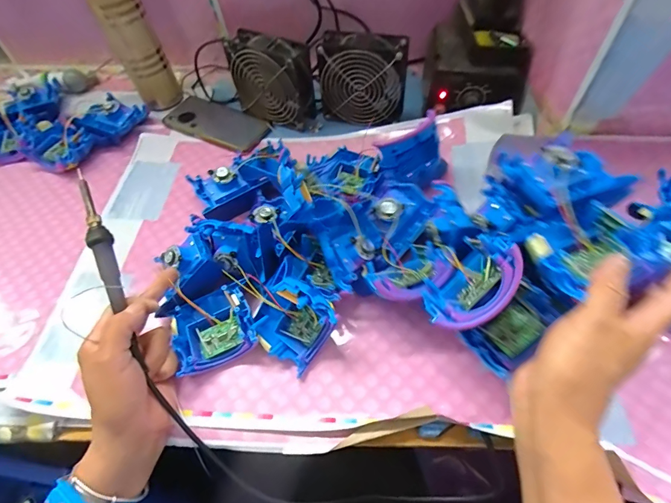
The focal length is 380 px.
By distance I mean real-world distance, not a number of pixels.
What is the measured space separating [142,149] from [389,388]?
0.498 meters

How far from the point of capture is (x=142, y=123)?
0.606 m

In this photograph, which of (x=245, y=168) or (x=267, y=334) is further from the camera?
(x=245, y=168)

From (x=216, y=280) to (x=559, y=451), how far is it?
327 mm

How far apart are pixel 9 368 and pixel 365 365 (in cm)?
37.4

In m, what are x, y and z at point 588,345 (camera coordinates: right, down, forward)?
(0.164, 0.061, 0.246)

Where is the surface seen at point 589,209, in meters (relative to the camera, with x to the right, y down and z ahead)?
(0.212, -0.035, 0.316)

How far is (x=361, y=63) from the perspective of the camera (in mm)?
500

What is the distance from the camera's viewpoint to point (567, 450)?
241 mm

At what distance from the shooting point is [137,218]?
50.4 cm

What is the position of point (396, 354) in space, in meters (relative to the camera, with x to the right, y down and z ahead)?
(0.062, 0.106, 0.388)

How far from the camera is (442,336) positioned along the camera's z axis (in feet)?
1.277

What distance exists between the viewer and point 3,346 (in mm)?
415

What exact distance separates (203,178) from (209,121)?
0.162m

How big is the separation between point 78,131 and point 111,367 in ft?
1.363

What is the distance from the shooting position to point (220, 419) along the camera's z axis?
0.361 metres

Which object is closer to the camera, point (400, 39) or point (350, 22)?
point (400, 39)

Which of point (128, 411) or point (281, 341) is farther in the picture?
point (281, 341)

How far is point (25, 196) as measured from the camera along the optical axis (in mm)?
538

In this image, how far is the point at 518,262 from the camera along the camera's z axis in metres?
0.280

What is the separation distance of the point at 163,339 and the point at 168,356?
17 mm

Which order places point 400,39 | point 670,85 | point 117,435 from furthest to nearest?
point 400,39 > point 670,85 > point 117,435

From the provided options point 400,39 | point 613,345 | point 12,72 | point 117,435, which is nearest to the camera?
point 613,345
